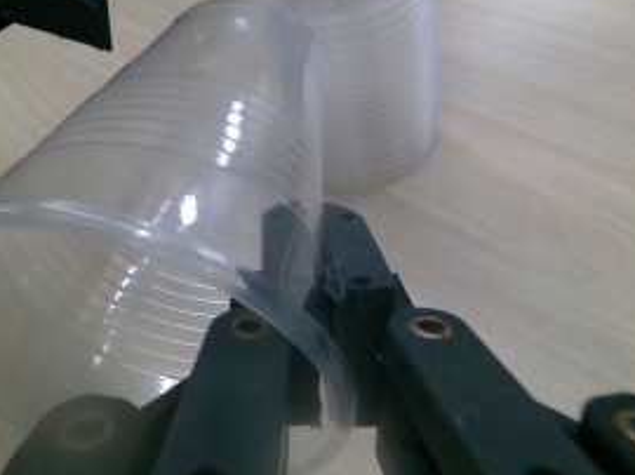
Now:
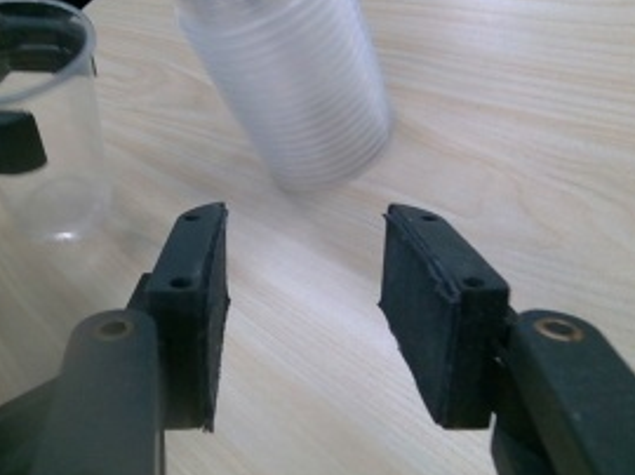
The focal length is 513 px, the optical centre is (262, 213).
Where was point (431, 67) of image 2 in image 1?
[477, 87]
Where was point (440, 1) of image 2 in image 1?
[491, 23]
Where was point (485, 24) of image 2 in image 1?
[534, 54]
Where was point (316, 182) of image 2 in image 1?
[354, 183]
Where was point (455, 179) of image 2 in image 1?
[494, 202]
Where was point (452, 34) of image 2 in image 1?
[501, 58]
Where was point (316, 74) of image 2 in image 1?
[383, 78]
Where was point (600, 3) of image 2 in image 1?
out of view
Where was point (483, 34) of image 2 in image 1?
[532, 63]
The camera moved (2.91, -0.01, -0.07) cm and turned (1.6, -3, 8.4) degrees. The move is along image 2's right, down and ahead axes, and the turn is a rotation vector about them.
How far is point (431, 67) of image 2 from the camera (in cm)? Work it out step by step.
Match in image 1: (477, 87)
Lens distortion: small
Without the rotation = (477, 87) rotated by (-1.6, 3, -8.4) degrees = (487, 67)
Shift in x = 487 - 431 = 56 px
Pixels from centre = 487 - 262 = 225 px
Depth = (focal length * move right - pixels from centre * move ahead) / shift = (513 * 2.91 - 225 * (-0.07)) / 56 = (1492.83 - (-15.75)) / 56 = 1508.58 / 56 = 26.9 cm
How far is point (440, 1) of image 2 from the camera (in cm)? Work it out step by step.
Match in image 1: (491, 23)
Lens distortion: small
Without the rotation = (491, 23) rotated by (-1.6, 3, -8.4) degrees = (491, 1)
Shift in x = 491 - 440 = 51 px
Pixels from centre = 491 - 262 = 229 px
Depth = (focal length * move right - pixels from centre * move ahead) / shift = (513 * 2.91 - 229 * (-0.07)) / 51 = (1492.83 - (-16.03)) / 51 = 1508.86 / 51 = 29.6 cm
